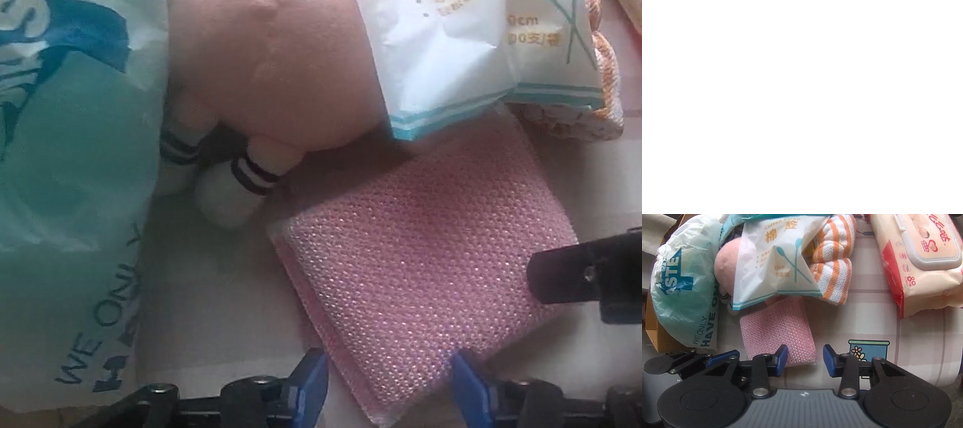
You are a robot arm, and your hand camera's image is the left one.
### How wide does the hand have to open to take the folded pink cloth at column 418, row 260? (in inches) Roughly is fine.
about 4 inches

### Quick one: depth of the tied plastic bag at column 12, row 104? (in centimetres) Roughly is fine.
about 9 centimetres

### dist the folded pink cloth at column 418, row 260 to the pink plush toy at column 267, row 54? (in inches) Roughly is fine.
about 4 inches

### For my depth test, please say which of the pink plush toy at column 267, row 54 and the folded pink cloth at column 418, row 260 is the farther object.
the folded pink cloth

